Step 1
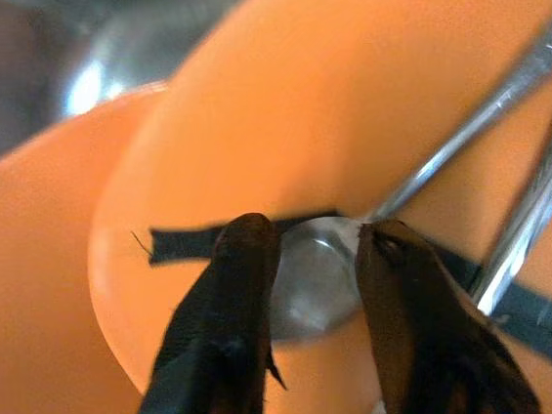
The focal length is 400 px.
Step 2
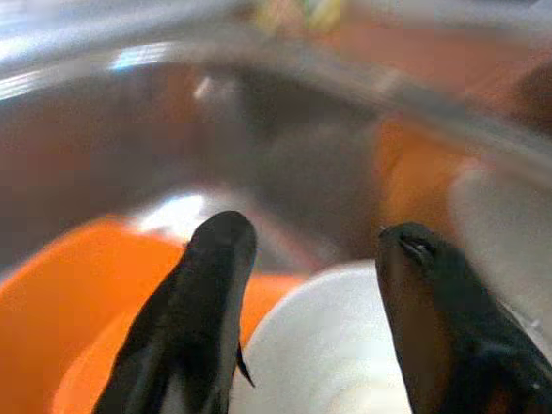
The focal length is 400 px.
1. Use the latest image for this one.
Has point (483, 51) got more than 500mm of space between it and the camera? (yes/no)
No
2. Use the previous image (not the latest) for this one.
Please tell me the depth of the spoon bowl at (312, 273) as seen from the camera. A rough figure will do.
119mm
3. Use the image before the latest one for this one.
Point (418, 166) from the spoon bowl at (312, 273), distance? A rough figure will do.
44mm
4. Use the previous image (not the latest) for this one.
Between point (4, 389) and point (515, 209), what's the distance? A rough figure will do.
207mm
